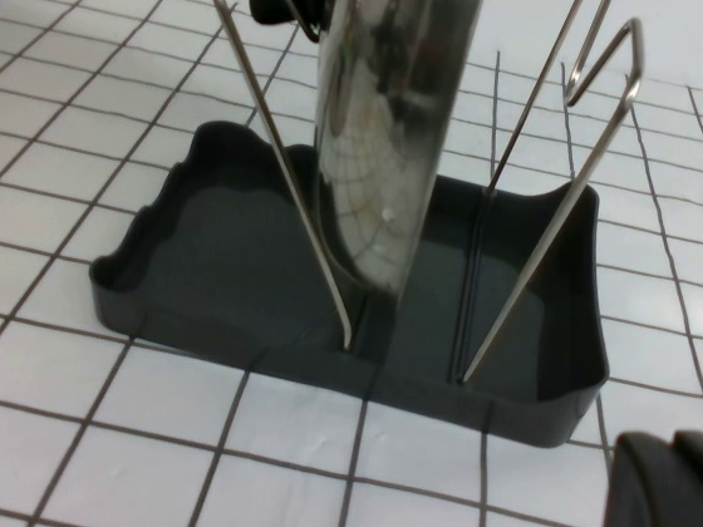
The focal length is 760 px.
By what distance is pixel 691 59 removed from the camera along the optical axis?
0.547 m

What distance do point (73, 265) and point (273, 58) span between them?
0.744ft

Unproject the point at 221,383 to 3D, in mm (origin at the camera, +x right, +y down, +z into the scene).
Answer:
(-51, 48, 302)

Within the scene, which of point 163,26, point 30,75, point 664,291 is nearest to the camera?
point 664,291

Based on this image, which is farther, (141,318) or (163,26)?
(163,26)

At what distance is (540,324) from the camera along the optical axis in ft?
1.152

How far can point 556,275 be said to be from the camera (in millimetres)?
369

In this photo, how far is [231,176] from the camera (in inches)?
15.63

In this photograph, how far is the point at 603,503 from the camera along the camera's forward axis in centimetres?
28.7

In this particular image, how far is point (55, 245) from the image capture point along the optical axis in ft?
1.134

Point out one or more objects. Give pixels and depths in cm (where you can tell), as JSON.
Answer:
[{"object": "lid", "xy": [386, 129]}, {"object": "dark grey tray", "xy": [235, 280], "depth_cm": 34.3}]

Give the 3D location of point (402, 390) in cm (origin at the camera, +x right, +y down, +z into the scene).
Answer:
(2.0, 5.0, 29.9)

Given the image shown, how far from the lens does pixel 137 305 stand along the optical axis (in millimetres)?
300

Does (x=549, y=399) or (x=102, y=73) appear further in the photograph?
(x=102, y=73)

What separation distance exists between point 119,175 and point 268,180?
74mm

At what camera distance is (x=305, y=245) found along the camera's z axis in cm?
36.7

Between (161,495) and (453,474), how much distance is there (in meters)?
0.107

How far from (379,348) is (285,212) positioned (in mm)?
96
